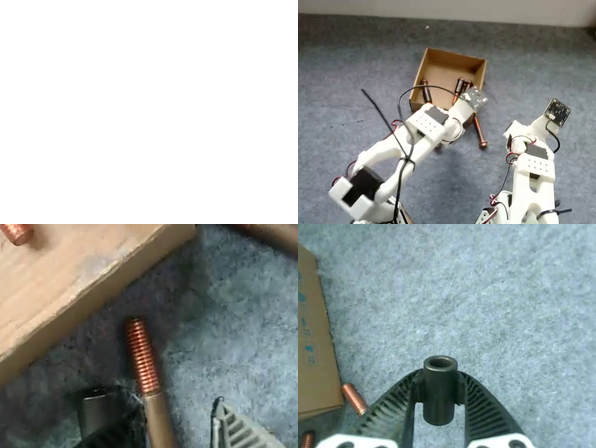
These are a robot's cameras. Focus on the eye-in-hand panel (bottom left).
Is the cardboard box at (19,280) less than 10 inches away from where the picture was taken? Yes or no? yes
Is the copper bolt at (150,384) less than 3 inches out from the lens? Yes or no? no
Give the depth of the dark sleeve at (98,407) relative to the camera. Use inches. 5.6 inches
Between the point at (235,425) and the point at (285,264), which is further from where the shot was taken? the point at (285,264)
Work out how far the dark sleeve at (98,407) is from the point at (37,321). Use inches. 1.6 inches
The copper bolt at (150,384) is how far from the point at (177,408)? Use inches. 0.7 inches
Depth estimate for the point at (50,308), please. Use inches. 6.1 inches
